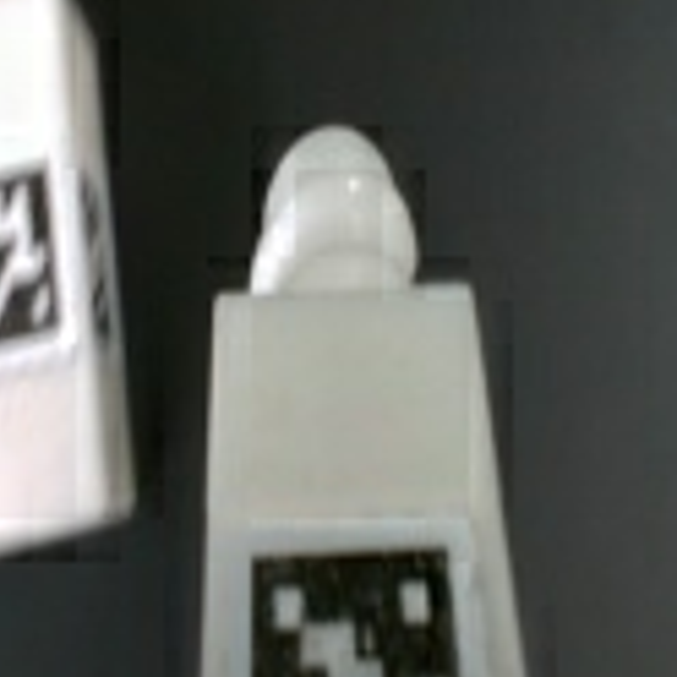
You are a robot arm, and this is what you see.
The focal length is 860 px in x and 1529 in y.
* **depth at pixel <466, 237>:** 19.9 cm
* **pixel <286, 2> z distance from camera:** 20.2 cm
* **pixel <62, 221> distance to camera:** 16.3 cm
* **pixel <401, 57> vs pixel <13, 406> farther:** pixel <401, 57>
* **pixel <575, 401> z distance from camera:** 19.7 cm
